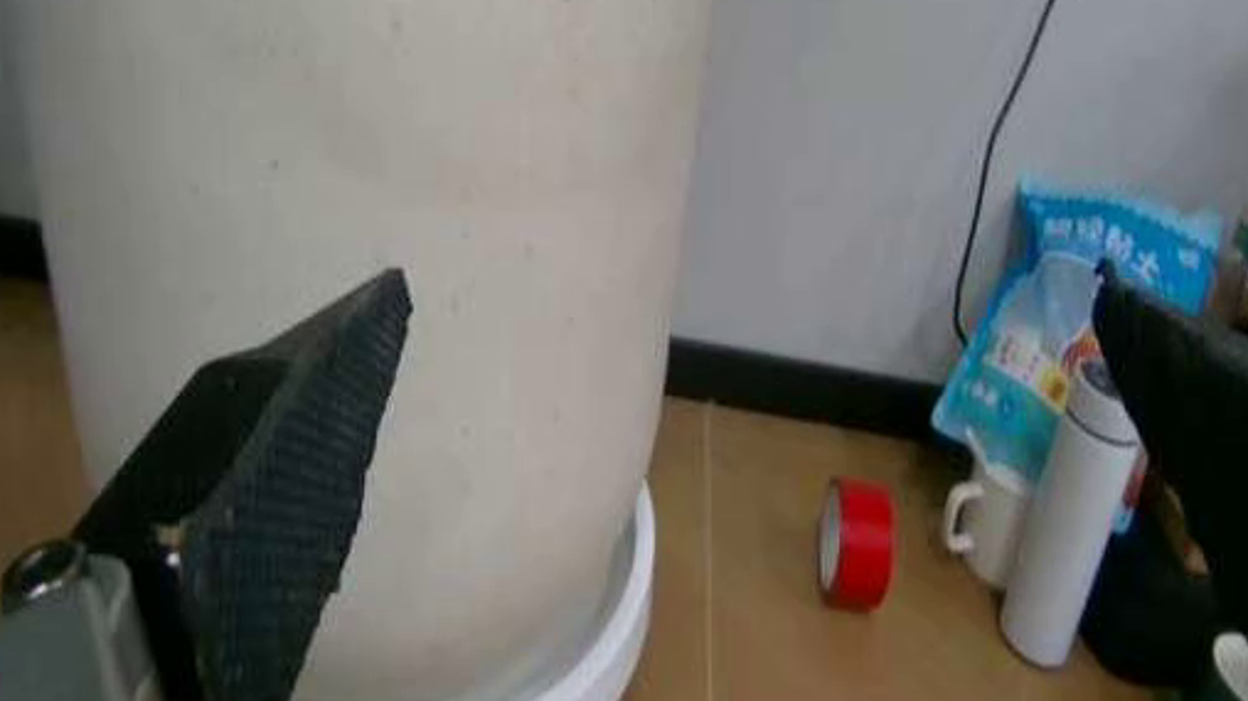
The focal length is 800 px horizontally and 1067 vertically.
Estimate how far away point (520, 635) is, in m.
0.48
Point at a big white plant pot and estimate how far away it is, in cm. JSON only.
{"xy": [336, 33], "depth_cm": 32.2}
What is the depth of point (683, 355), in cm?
96.5
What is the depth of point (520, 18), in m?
0.35
